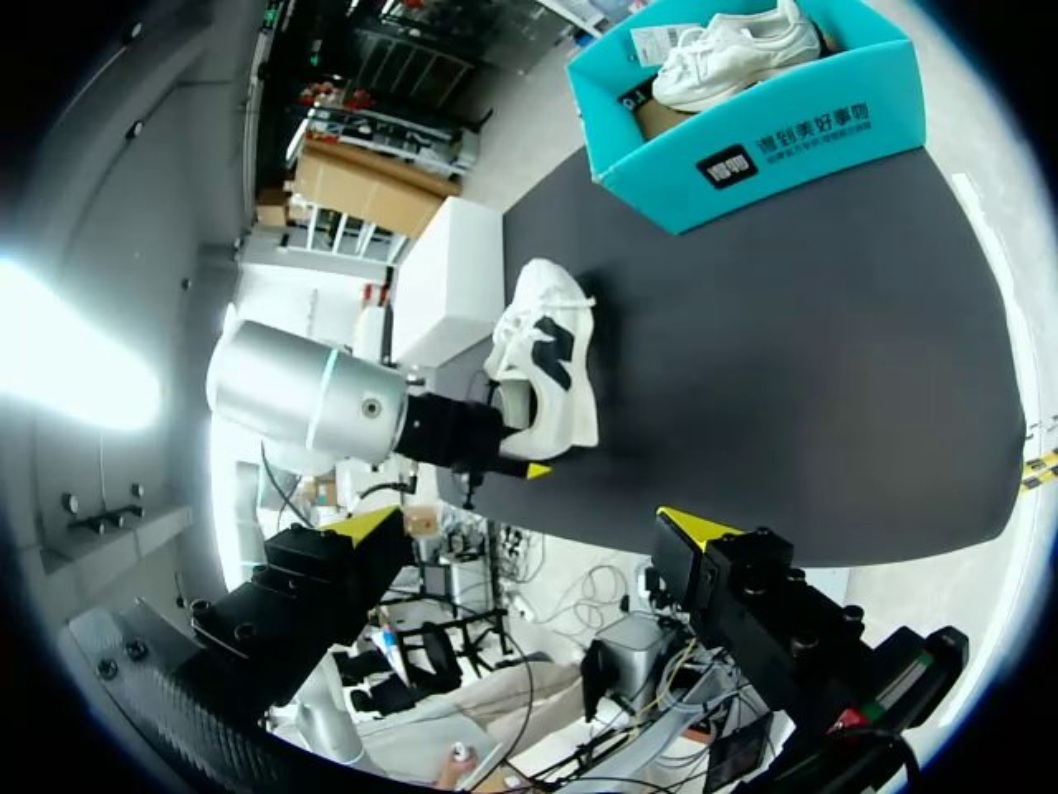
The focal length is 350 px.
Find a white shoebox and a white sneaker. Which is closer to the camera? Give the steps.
White shoebox: pixel (450, 280), depth ≈ 65.3 cm
White sneaker: pixel (541, 334), depth ≈ 43.4 cm
Comparison: 43.4 < 65.3
Answer: white sneaker
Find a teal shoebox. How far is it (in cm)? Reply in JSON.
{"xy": [685, 177], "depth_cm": 29.2}
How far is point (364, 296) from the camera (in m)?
4.611
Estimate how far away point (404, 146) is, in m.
2.668
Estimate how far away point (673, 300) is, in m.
0.409
